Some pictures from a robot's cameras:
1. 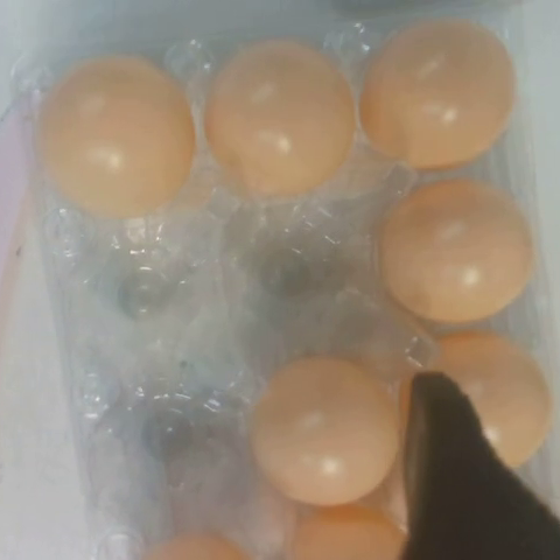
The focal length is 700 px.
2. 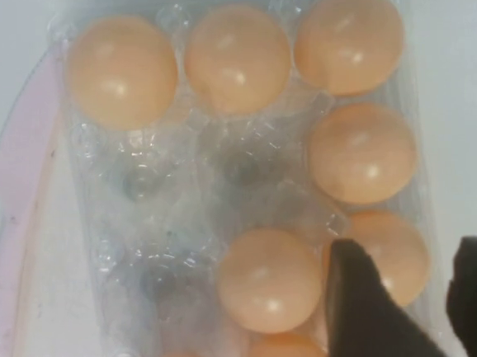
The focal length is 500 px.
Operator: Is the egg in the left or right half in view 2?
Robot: Left
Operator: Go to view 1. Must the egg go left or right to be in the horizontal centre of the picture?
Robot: Right
